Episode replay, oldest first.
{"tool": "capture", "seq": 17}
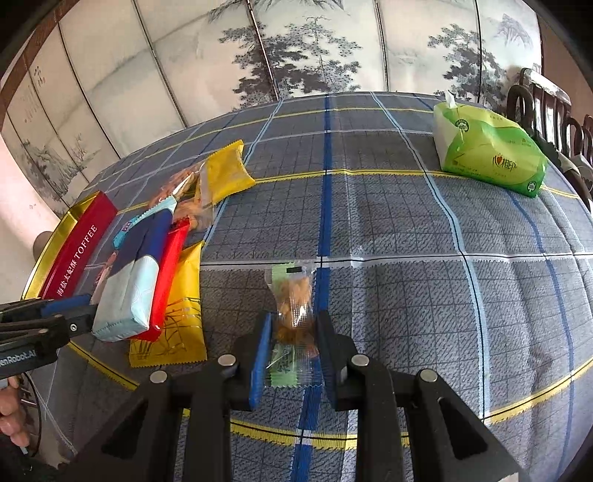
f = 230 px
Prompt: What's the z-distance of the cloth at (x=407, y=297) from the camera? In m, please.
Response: 0.121 meters from the camera.

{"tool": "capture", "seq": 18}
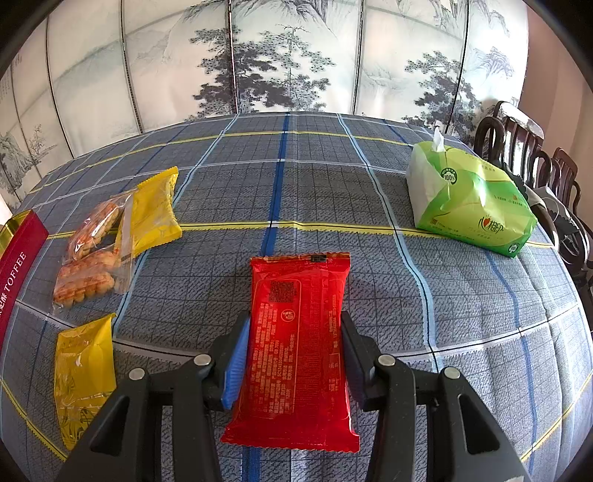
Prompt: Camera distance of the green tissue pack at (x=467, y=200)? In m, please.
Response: It's about 0.139 meters away.

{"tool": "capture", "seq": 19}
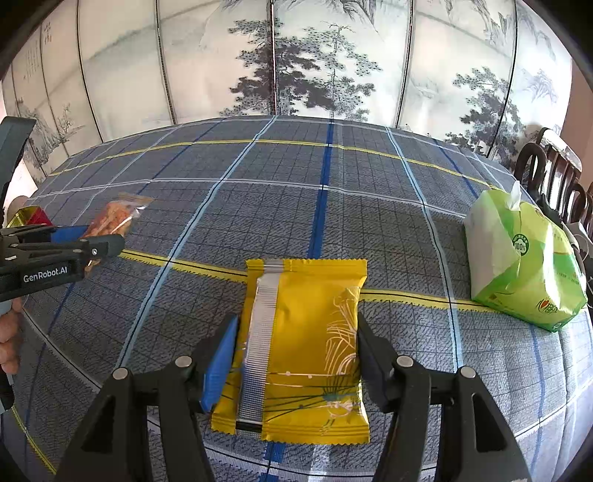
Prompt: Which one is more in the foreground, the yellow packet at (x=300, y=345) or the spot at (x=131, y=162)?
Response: The yellow packet at (x=300, y=345) is closest.

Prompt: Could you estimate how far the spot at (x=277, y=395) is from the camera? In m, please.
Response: Roughly 0.082 meters.

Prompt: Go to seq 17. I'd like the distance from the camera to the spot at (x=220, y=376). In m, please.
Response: It's about 0.068 meters away.

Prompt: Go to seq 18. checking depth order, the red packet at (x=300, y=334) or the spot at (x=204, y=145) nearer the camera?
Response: The red packet at (x=300, y=334) sits closer.

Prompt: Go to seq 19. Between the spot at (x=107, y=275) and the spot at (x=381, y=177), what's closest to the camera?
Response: It's the spot at (x=107, y=275).

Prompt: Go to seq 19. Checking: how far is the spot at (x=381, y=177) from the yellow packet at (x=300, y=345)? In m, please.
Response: Straight line: 0.204 meters.

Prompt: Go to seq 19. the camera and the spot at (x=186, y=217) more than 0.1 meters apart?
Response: yes

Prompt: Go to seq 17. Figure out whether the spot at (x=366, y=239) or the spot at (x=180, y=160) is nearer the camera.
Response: The spot at (x=366, y=239), I think.

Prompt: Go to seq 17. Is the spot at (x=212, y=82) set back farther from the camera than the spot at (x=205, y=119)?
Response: no

